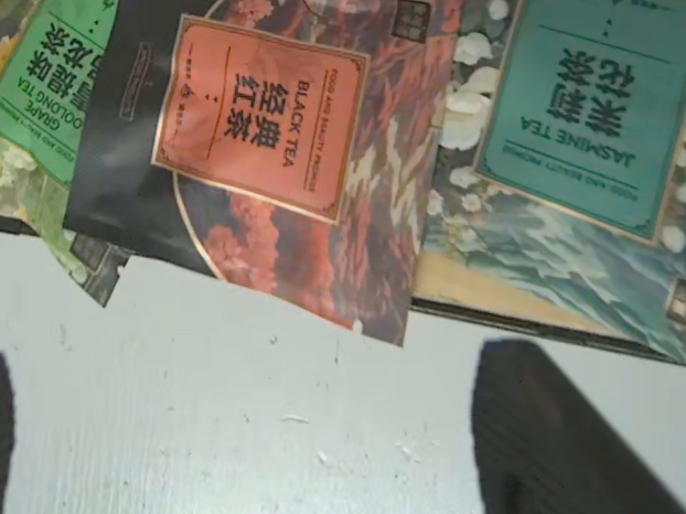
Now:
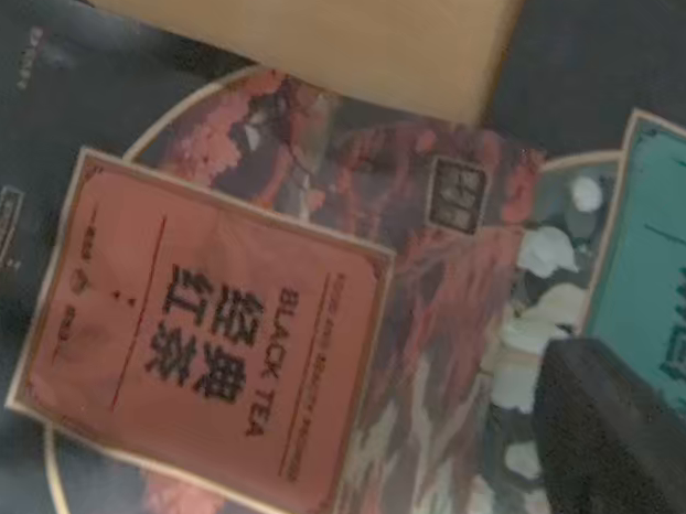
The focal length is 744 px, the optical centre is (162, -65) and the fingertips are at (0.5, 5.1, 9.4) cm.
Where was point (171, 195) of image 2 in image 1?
[233, 35]
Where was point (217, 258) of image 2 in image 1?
[260, 67]
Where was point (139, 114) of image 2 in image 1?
out of view
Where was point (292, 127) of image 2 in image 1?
out of view
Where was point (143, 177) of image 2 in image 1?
[216, 26]
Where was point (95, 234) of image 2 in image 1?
[191, 62]
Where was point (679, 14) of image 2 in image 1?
out of view
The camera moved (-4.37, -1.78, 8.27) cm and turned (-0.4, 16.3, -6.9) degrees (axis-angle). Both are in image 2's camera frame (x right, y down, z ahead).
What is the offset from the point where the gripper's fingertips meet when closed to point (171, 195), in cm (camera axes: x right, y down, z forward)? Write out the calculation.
Same point in image 1: (233, 35)
Lens distortion: small
Without the rotation = (233, 35) rotated by (0.4, -16.3, 6.9) degrees = (7, 26)
Shift in y = 26 − 195 = -169 px
Pixels from centre = 26 − (-65) = 91 px
Depth = (focal length × move down − pixels from centre × move ahead) ÷ shift = (744 × (-1.78) − 91 × 8.27) ÷ (-169) = (-1324.32 − 752.57) ÷ (-169) = -2076.89 ÷ (-169) = 12.3 cm
Right of the camera ≈ 0.1 cm
Down from the camera ≈ 4.0 cm
From the fingertips = (right, down, depth) − fingertips = (0.1, 4.0, 12.3) − (0.5, 5.1, 9.4) = (-0.4, -1.1, 2.9) cm
Is that point where the fingertips would close? no
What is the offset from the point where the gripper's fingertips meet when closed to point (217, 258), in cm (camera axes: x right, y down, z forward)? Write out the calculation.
Same point in image 1: (260, 67)
Lens distortion: small
Without the rotation = (260, 67) rotated by (0.4, -16.3, 6.9) degrees = (31, 60)
Shift in y = 60 − 258 = -198 px
Pixels from centre = 60 − (-65) = 125 px
Depth = (focal length × move down − pixels from centre × move ahead) ÷ shift = (744 × (-1.78) − 125 × 8.27) ÷ (-198) = (-1324.32 − 1033.75) ÷ (-198) = -2358.07 ÷ (-198) = 11.9 cm
Right of the camera ≈ 0.9 cm
Down from the camera ≈ 4.8 cm
From the fingertips = (right, down, depth) − fingertips = (0.9, 4.8, 11.9) − (0.5, 5.1, 9.4) = (0.4, -0.3, 2.5) cm
Is that point where the fingertips would close? no
